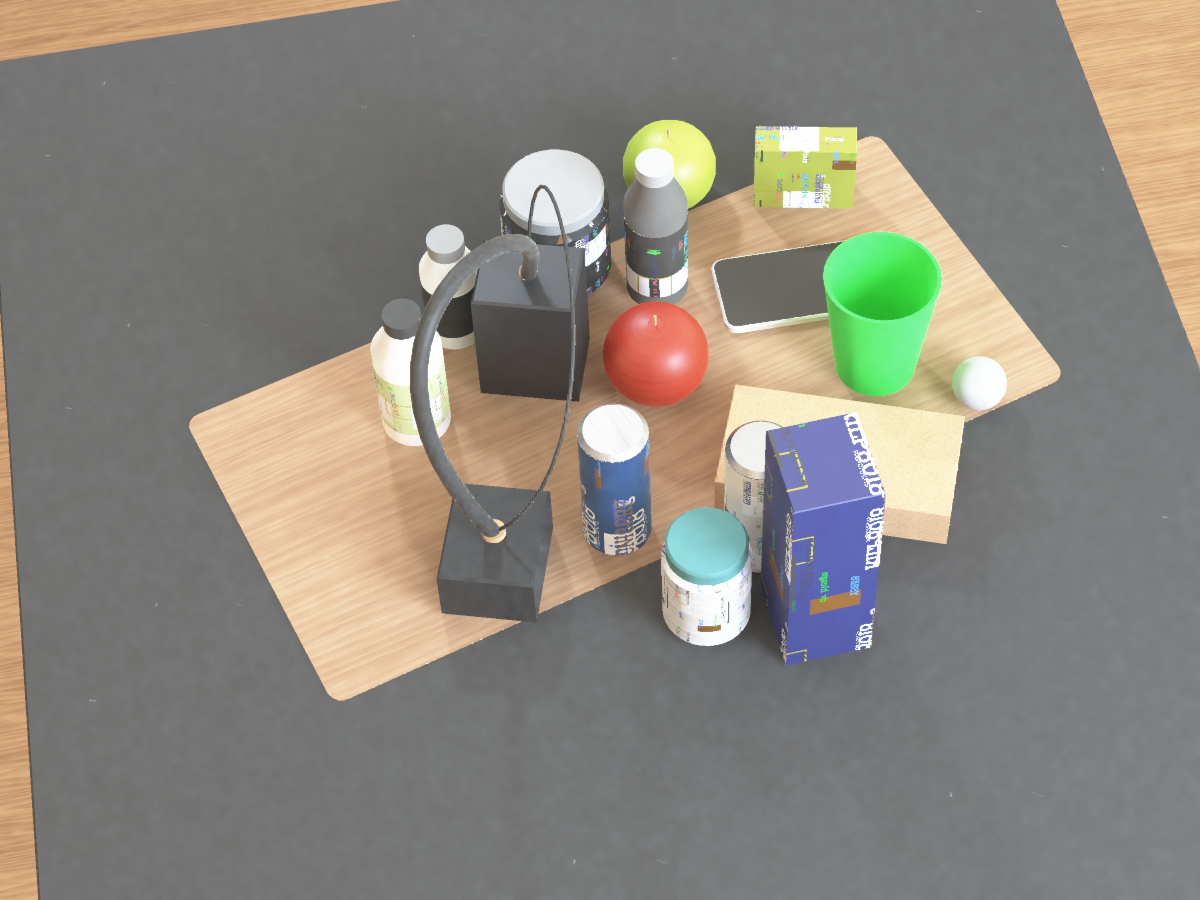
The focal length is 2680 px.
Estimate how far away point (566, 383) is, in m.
2.135
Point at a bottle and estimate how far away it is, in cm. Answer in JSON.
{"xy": [396, 373], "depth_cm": 205.9}
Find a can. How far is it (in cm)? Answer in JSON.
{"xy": [615, 479], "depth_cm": 197.9}
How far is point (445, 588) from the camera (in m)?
2.011
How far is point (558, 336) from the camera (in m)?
2.085
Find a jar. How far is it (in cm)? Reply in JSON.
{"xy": [706, 576], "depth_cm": 194.1}
